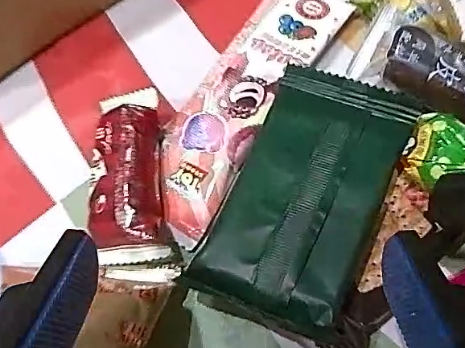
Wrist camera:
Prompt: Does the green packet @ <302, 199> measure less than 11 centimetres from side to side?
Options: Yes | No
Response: Yes

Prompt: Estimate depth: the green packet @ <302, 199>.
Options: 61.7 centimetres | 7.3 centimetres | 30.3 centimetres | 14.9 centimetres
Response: 14.9 centimetres

